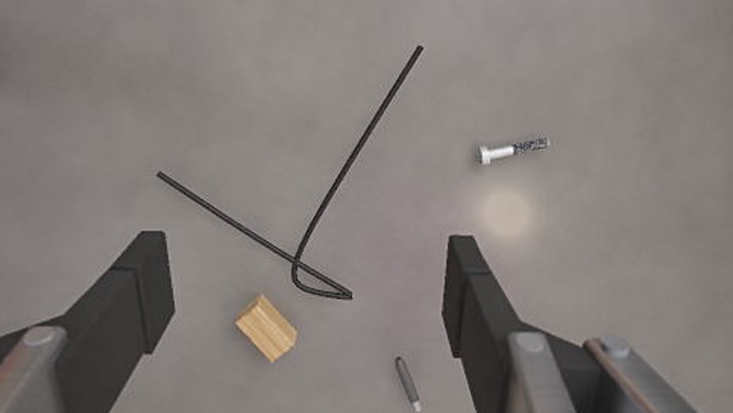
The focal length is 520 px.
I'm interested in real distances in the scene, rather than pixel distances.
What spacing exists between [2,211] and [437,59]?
1.206 ft

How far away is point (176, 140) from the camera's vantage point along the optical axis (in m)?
0.40

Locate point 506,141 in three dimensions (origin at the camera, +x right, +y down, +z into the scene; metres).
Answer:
(0.110, -0.051, 0.412)

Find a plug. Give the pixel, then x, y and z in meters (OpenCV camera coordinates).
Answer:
[407, 383], at (0.035, 0.150, 0.448)

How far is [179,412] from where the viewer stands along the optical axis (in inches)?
18.03

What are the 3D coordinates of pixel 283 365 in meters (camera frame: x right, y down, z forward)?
(-0.072, 0.136, 0.451)

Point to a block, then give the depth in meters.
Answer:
[266,328], 0.415 meters

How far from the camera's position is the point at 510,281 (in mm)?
439

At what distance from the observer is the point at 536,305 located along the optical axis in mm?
445

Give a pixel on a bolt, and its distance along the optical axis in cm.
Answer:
[510,151], 40.2 cm

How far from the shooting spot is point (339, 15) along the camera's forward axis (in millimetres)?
385

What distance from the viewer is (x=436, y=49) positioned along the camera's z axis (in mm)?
393

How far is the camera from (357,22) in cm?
38.7

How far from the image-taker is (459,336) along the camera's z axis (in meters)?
0.13
